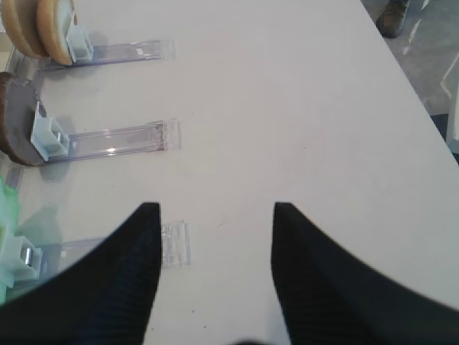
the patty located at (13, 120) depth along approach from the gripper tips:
22 cm.
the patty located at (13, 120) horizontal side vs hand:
Left.
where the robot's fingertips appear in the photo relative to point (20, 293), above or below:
Above.
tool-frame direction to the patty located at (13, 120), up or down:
Down.
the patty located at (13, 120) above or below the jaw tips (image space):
Above.
